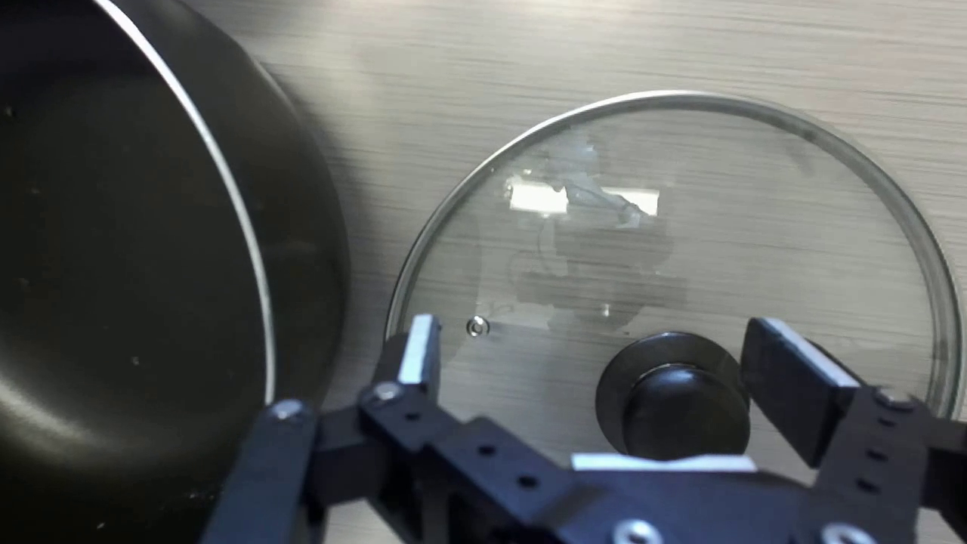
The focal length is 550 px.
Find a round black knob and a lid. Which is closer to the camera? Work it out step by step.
Round black knob: pixel (686, 410), depth ≈ 19.6 cm
Lid: pixel (680, 210), depth ≈ 24.0 cm
Comparison: 19.6 < 24.0
Closer to the camera: round black knob
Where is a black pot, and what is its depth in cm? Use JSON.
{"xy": [176, 259], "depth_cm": 26.8}
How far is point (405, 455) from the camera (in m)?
0.100
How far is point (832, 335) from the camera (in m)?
0.247
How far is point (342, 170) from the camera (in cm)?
25.0
